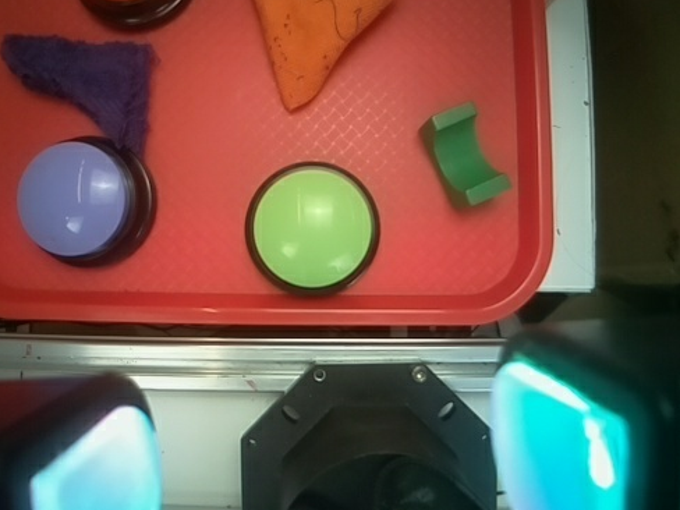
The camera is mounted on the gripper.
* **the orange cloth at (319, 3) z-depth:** 27.7 cm
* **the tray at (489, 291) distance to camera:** 30.3 cm
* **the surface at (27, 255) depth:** 29.1 cm
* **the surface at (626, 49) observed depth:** 30.9 cm
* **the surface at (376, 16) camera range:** 28.2 cm
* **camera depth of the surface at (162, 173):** 29.6 cm
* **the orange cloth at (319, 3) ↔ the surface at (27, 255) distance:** 25.1 cm
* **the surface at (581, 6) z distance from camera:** 31.2 cm
